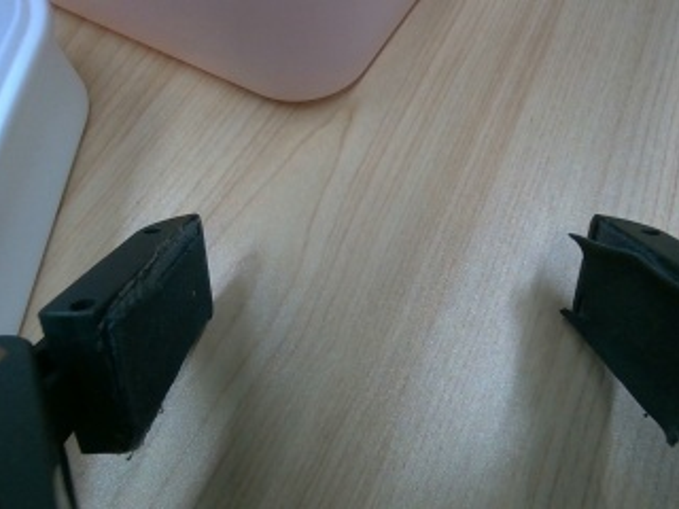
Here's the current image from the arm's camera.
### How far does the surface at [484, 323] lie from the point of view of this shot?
0.101 m

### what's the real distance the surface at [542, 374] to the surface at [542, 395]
0.004 m

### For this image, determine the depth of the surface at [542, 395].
0.094 m

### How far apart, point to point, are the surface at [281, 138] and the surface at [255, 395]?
0.065 m

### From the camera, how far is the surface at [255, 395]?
0.096 m

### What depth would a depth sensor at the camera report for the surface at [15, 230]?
0.100 m

